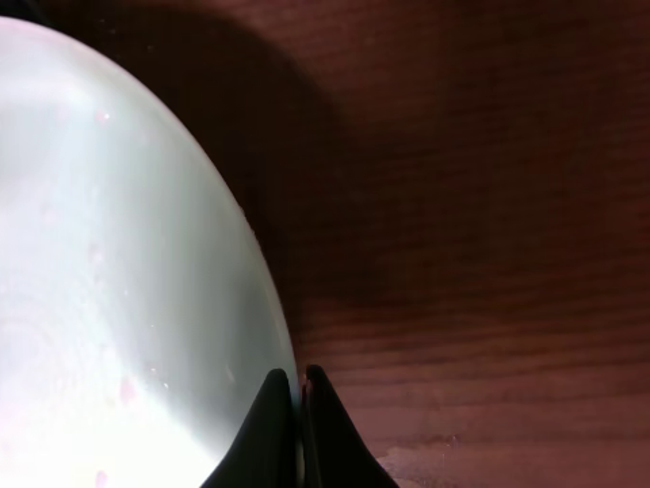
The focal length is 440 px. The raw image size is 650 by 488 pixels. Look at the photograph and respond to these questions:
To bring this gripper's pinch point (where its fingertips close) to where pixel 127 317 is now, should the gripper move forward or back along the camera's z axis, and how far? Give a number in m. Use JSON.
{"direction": "forward", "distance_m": 0.020}

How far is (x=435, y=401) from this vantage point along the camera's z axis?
14.2 centimetres

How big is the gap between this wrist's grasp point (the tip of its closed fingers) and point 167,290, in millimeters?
43

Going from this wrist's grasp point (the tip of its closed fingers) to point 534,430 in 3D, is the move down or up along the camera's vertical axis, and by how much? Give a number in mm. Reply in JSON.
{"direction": "down", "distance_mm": 23}

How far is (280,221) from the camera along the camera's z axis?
14.1 cm

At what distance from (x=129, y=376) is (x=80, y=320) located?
2.1 centimetres

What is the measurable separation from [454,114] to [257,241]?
7.3 centimetres

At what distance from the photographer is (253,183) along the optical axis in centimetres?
14.1

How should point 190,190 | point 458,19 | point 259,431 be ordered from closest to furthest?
point 259,431, point 190,190, point 458,19

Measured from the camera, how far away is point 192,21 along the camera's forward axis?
140 millimetres

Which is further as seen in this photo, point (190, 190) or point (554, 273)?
point (554, 273)

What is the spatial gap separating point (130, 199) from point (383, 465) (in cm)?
11.3

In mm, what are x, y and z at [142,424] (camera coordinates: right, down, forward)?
(-49, 49, 114)

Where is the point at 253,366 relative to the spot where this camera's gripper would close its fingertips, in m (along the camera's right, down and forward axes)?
(-0.009, -0.004, 0.014)

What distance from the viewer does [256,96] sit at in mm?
140

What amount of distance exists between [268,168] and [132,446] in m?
0.090

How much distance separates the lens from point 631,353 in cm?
14.0

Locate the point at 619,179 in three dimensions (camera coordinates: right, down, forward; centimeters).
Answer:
(8.7, -1.9, 13.9)

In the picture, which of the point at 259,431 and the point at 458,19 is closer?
the point at 259,431

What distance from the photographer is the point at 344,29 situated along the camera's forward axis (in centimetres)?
13.9

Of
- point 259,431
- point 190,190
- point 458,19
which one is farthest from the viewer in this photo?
point 458,19

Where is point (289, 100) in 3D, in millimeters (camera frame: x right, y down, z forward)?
(-12, -46, 140)

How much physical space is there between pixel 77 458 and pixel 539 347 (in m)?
0.140

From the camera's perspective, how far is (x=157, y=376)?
0.371 ft

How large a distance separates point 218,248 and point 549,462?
12.1cm

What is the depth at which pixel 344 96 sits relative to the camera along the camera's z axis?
0.139m
